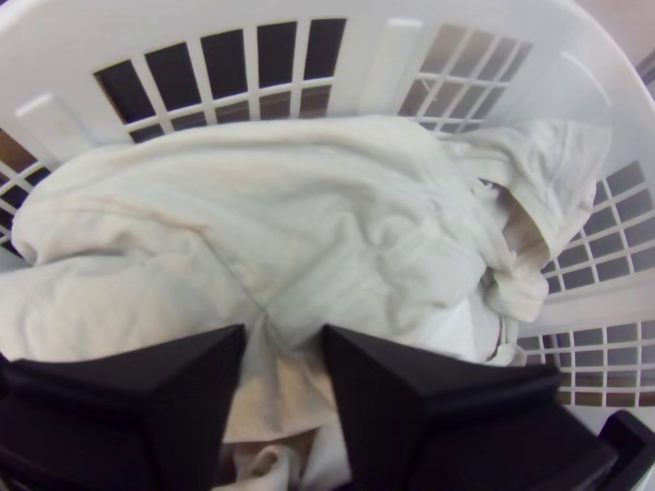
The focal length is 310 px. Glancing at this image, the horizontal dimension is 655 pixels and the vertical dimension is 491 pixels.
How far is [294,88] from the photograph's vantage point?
0.131m

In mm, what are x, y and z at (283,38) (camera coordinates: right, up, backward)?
(-14, 81, -102)

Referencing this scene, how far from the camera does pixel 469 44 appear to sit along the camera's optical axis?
0.128 metres

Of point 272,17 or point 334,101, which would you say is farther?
point 334,101

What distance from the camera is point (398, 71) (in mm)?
139

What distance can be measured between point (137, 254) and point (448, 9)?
17.1 cm

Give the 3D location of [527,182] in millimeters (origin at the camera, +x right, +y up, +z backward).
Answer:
(136, 42, -178)

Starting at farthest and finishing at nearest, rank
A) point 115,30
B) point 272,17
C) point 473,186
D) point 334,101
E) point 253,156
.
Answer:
1. point 473,186
2. point 334,101
3. point 253,156
4. point 272,17
5. point 115,30

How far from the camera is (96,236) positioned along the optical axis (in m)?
0.099

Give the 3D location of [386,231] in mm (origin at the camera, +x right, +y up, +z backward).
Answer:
(26, 6, -138)

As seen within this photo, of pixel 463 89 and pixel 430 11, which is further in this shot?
pixel 463 89

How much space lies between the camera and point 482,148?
18.9 centimetres

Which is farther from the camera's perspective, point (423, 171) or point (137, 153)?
point (423, 171)

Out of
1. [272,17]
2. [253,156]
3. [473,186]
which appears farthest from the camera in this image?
[473,186]

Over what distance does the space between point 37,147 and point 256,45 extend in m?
0.104

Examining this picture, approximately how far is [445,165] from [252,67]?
0.350 feet

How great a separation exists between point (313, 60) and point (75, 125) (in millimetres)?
105

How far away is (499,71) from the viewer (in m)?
0.152

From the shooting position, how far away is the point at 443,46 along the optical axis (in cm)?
12.8

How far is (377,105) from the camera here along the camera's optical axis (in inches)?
6.30

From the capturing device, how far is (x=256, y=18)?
0.291ft

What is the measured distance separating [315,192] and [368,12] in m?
0.081

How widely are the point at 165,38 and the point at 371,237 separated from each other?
0.114 metres
